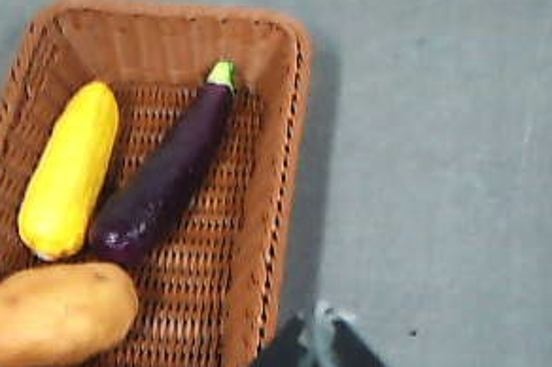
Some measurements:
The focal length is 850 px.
If the robot must leave behind whichever item appears nearer the bottom of the photo, which of the round brown potato or the glossy purple eggplant does it take? The glossy purple eggplant.
With a single light equally far from each, which of the wicker basket @ (201, 282) or the round brown potato would shade a bigger patch of the surface behind it? The wicker basket.
Treating the picture as a map oriented with north at the top, which is further south: the bumpy yellow corn cob or the round brown potato? The round brown potato.
To switch this shot from landscape to portrait, suppose you rotate it a quarter turn to the right, clockwise. Would the glossy purple eggplant then sit above or below the bumpy yellow corn cob? Below.
Would shifting the glossy purple eggplant a little to the left in the picture bring it closer to the round brown potato there? Yes.
If the round brown potato rested centered on top of the wicker basket @ (201, 282), would it hide the wicker basket @ (201, 282) from a camera looking straight down? No.
